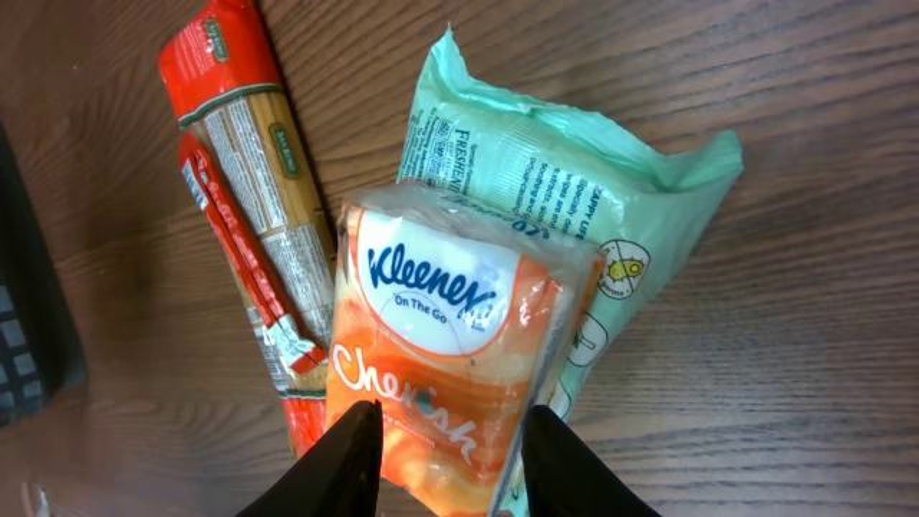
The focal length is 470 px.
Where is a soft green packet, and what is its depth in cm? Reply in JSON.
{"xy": [534, 155], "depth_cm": 9.9}
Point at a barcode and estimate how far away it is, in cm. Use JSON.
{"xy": [187, 170], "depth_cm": 28.2}
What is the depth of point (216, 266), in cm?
35.6
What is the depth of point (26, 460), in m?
0.696
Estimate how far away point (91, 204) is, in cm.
43.6
